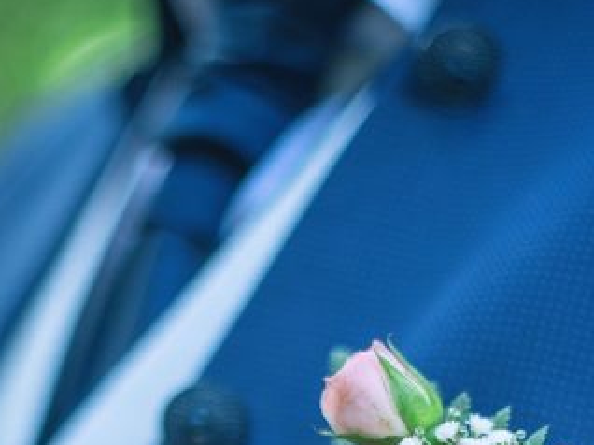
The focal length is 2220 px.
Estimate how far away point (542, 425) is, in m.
0.585
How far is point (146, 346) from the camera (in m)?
0.709
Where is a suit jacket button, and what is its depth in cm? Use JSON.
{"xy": [456, 66], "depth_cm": 65.8}
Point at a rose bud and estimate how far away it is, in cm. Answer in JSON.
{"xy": [380, 395], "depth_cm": 53.5}
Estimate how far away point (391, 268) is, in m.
0.647
